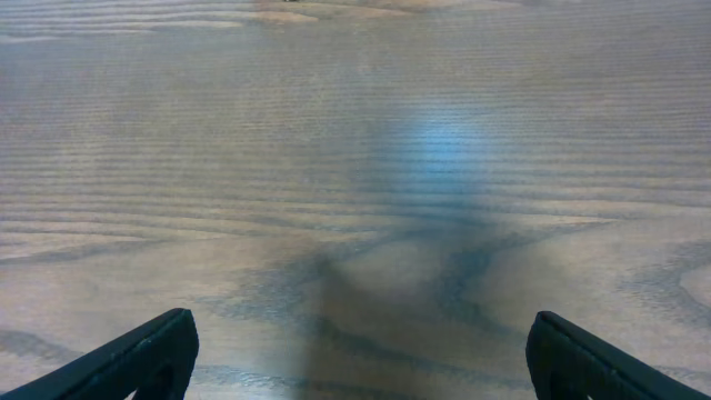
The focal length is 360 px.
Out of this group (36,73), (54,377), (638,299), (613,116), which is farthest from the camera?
(36,73)

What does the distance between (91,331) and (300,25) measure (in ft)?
0.826

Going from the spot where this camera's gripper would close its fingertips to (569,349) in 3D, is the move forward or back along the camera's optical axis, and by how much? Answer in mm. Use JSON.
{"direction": "back", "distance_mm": 19}

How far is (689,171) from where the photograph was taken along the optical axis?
210 millimetres

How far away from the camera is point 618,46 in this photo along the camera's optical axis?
0.834 ft

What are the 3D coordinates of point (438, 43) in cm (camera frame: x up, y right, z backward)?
(11.7, 6.0, -26.8)

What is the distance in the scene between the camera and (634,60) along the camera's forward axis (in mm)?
247

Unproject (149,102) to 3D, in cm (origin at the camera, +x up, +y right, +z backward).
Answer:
(7.2, -15.3, -26.3)

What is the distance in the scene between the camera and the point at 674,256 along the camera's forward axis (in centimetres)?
19.0

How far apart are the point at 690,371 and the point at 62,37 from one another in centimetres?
48.0

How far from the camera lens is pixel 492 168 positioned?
220 millimetres

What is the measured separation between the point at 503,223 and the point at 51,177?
11.56 inches

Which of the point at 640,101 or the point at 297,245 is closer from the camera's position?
the point at 297,245

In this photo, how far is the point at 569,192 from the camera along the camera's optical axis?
0.210 m

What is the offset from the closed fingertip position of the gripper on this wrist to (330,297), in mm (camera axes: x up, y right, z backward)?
(-18, -14, -99)

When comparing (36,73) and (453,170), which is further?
(36,73)

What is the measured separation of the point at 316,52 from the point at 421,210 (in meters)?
0.150

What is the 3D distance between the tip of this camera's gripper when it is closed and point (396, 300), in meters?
0.100

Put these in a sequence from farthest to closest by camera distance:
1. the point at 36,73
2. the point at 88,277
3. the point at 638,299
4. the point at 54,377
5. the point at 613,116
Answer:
the point at 36,73 > the point at 613,116 > the point at 88,277 > the point at 638,299 > the point at 54,377

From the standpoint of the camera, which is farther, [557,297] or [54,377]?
[557,297]

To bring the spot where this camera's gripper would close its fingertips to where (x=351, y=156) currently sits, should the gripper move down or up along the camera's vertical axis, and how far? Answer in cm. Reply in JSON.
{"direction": "up", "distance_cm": 6.2}

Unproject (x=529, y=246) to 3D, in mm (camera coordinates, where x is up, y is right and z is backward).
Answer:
(-25, 94, -198)

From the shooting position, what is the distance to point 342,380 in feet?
0.579

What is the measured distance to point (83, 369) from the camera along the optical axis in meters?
0.062

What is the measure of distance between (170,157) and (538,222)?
23.5 cm

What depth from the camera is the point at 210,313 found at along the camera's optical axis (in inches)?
7.68

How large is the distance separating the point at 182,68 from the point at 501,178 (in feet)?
0.806
